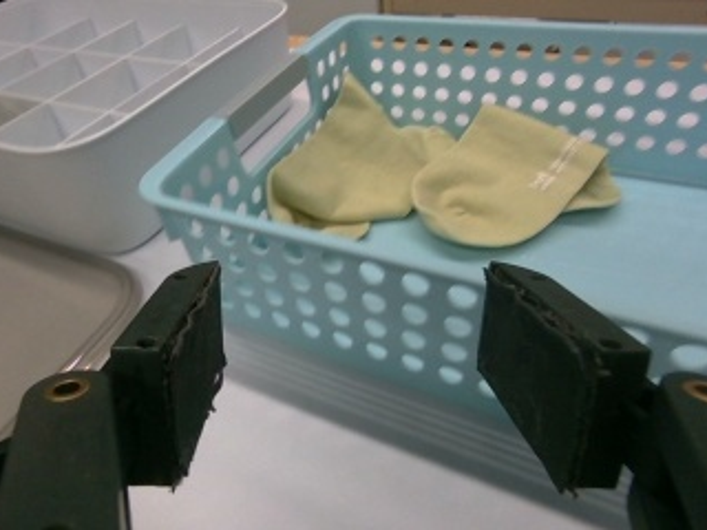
For a 17 cm opening, is the soft yellow-beige sock near (496, 188) narrow enough? -> yep
Of the two, the soft yellow-beige sock near (496, 188) and the white gridded organizer near (127, 67), which one is farther back? Reply in plain English. -> Out of the soft yellow-beige sock near (496, 188) and the white gridded organizer near (127, 67), the one further from the camera is the white gridded organizer.
What's the distance to the perforated blue basket near (663, 93) from the camera position? (in centimetres) Reply in plain English. -> From the lens, the perforated blue basket near (663, 93) is about 25.5 cm away.
